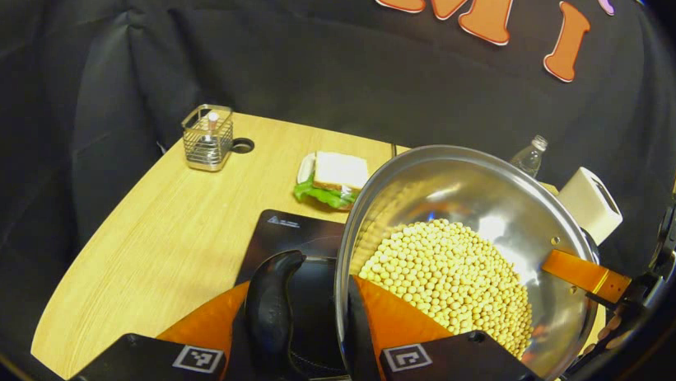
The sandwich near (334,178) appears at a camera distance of 462 millimetres.
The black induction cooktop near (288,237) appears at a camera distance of 335 millimetres.
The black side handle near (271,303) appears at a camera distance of 101 millimetres.
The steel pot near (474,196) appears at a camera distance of 241 millimetres.
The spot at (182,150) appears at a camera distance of 461 millimetres.
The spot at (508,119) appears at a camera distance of 556 millimetres.
